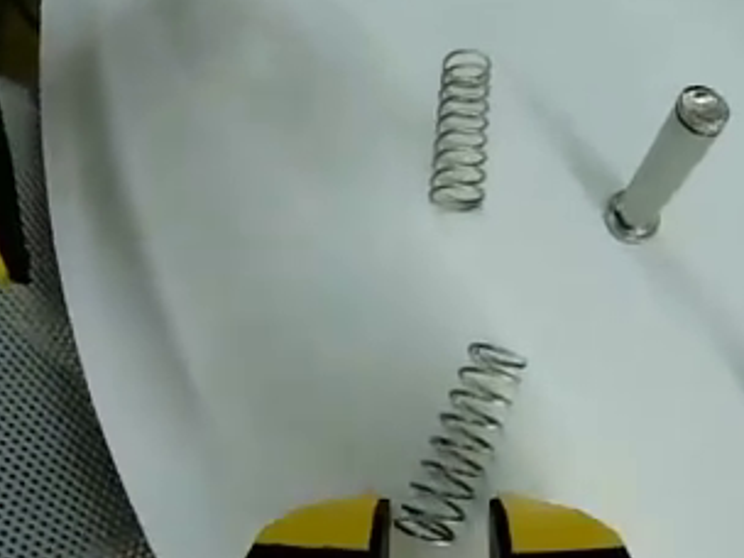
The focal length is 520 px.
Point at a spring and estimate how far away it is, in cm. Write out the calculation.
Location: (463, 434)
Endpoints: (435, 433), (494, 458)
Apparent size = √((494 - 435)² + (458 - 433)²) = 64 px
Physical size ≈ 1.7 cm
Distance = focal length · physical size / apparent size = 520 · 1.7 / 64 = 13.8 cm
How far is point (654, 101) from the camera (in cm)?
15.9
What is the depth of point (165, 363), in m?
0.143
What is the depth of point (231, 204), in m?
0.158
